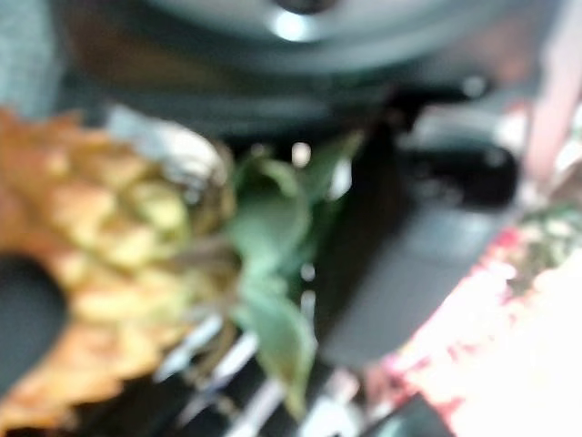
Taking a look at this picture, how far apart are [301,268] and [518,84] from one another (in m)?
0.079

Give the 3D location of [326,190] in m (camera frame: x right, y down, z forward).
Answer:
(0.007, -0.013, 0.088)

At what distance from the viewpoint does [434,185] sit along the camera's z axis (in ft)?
0.201

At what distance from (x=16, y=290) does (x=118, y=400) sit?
103 millimetres

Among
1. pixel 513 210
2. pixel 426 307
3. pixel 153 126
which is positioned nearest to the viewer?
pixel 513 210

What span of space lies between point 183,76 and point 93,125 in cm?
19.3

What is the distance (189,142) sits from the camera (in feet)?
0.817

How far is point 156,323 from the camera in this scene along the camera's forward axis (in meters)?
0.098

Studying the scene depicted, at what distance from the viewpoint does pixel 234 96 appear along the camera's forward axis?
6.6 centimetres

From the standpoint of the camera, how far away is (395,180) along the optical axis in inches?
2.48

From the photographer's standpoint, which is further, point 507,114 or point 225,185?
point 225,185

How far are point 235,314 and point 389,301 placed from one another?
0.058 m

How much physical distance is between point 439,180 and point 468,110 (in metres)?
0.017

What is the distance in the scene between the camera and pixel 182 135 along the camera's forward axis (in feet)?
0.795

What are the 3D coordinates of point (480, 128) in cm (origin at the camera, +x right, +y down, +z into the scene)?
(4.0, -2.3, 6.2)

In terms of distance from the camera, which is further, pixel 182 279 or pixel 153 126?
pixel 153 126

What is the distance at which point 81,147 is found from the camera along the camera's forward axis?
0.244 feet

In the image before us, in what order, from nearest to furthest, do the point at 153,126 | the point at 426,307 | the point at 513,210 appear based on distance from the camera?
the point at 513,210 < the point at 426,307 < the point at 153,126

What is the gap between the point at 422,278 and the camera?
0.071m

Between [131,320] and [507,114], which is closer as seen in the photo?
[507,114]

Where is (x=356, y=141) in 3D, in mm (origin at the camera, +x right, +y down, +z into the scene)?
(14, -23, 72)

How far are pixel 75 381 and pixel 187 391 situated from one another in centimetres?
8.3

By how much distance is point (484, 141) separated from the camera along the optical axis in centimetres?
6.2
